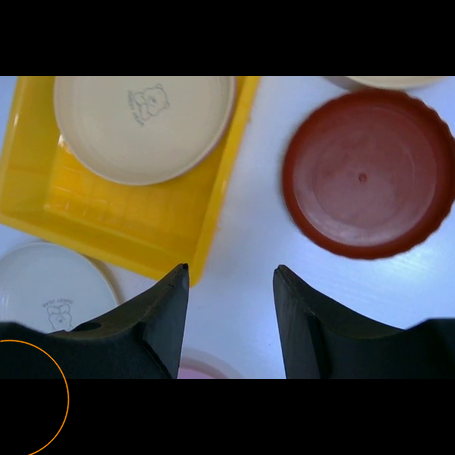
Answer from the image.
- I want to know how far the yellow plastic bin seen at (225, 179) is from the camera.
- approximately 0.281 meters
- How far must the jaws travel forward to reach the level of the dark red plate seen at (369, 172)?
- approximately 0.166 meters
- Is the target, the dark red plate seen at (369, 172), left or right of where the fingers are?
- right
